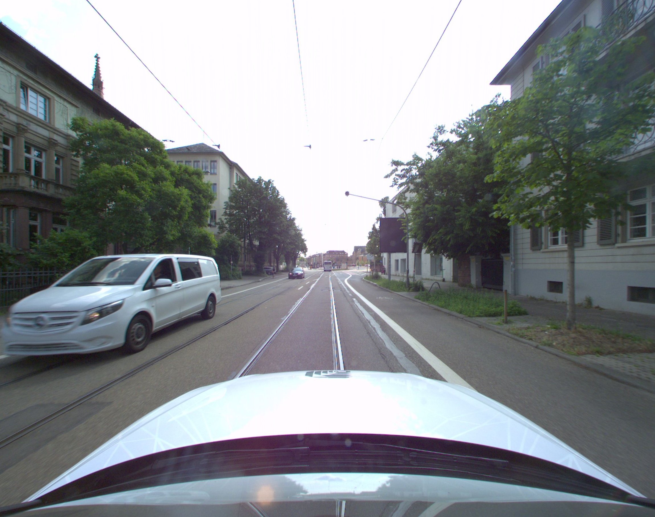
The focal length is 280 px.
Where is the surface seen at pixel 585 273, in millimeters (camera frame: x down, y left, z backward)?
(551, -9159, -9935)

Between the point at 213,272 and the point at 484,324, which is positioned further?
the point at 213,272

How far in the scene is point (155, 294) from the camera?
18.2ft

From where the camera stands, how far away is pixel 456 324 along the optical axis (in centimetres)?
745

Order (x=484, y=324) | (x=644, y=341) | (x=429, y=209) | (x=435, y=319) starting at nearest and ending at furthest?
(x=644, y=341) → (x=484, y=324) → (x=435, y=319) → (x=429, y=209)

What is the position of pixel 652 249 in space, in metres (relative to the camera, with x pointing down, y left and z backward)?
(-0.25, -9.18, -7.97)

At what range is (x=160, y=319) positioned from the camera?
223 inches

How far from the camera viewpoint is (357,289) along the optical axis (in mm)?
19344

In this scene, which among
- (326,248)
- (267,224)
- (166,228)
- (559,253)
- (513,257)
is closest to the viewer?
(559,253)

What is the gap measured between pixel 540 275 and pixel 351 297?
8.21m

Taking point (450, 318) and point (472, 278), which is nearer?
point (450, 318)

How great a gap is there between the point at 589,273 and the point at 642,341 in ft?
18.9

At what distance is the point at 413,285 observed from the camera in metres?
18.2

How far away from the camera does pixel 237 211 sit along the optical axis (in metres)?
42.0

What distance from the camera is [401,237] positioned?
80.9 ft

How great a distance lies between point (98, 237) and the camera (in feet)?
42.9

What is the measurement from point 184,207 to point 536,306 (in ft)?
60.2

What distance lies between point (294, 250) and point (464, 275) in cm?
5715

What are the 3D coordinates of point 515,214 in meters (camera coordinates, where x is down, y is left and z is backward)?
(-1.02, -4.42, -6.62)

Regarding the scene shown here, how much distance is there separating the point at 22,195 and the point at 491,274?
26525mm

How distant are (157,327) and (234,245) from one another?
90.4 ft

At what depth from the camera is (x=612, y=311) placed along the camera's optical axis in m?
8.66

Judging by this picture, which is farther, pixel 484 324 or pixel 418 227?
pixel 418 227
